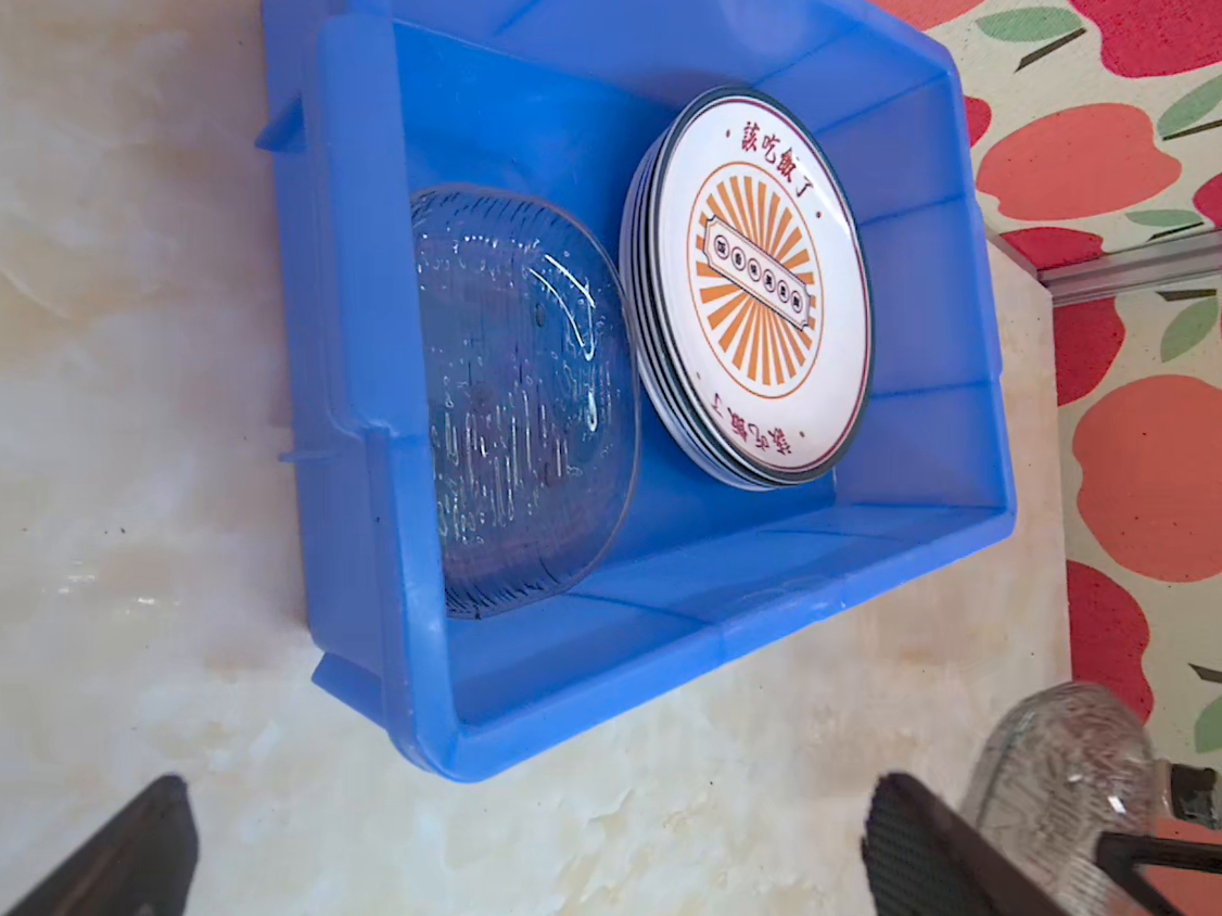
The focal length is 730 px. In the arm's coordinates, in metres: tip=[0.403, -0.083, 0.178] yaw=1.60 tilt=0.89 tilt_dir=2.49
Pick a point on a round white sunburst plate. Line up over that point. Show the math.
Round white sunburst plate: pixel (749, 267)
Where the gripper would land: (198, 658)
Error right in the picture ~ 0.236 m
Error up in the picture ~ 0.156 m
Picture right, in the arm's axes = (cos(yaw), sin(yaw)) = (cos(1.60), sin(1.60)) = (-0.029, 1.000)
Picture up, in the arm's axes = (-sin(yaw), cos(yaw)) = (-1.000, -0.029)
Move = error right * picture right + error up * picture up = 0.236 * (-0.029, 1.000) + 0.156 * (-1.000, -0.029) = (-0.163, 0.231) m
Target = tip + move = (0.403, -0.083) + (-0.163, 0.231) = (0.240, 0.148) m
Distance to move = sqrt((-0.163)**2 + 0.231**2) = 0.283 m
Lined up before moving (within 0.02 m)? 0.283 >= 0.02, so no
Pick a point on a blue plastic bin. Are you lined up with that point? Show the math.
Blue plastic bin: pixel (503, 1)
Where the gripper would land: (198, 658)
Error right in the picture ~ 0.085 m
Error up in the picture ~ 0.225 m
Picture right, in the arm's axes = (cos(yaw), sin(yaw)) = (cos(1.60), sin(1.60)) = (-0.029, 1.000)
Picture up, in the arm's axes = (-sin(yaw), cos(yaw)) = (-1.000, -0.029)
Move = error right * picture right + error up * picture up = 0.085 * (-0.029, 1.000) + 0.225 * (-1.000, -0.029) = (-0.227, 0.078) m
Target = tip + move = (0.403, -0.083) + (-0.227, 0.078) = (0.176, -0.005) m
Distance to move = sqrt((-0.227)**2 + 0.078**2) = 0.240 m
Lined up (within 0.02 m)? 0.240 >= 0.02, so no
